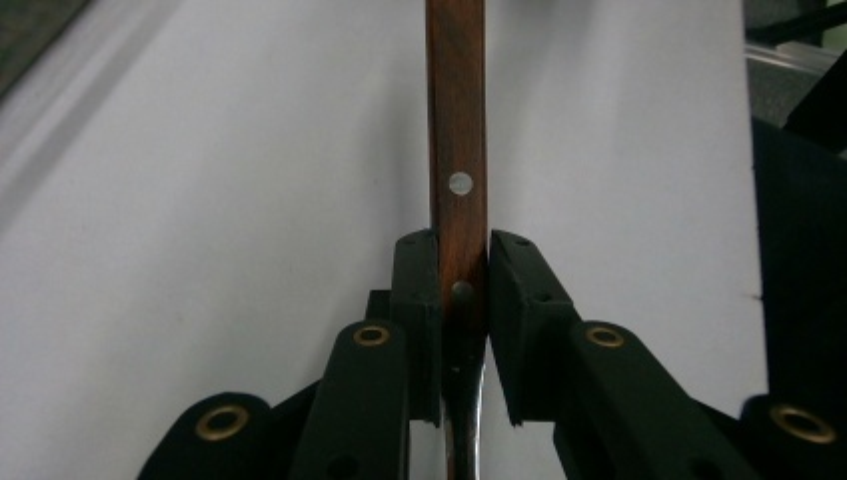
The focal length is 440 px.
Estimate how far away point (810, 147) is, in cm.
25.1
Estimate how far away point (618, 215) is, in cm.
14.9
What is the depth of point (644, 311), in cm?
13.6
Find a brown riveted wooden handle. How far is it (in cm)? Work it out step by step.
Position in the image: (460, 261)
Opposite edges: (429, 166), (483, 165)
Size in the image = √((483 − 429)² + (166 − 165)²) = 54 px
True size ≈ 1.2 cm
Distance = focal length × true size / size in the image = 440 × 1.2 / 54 = 9.8 cm
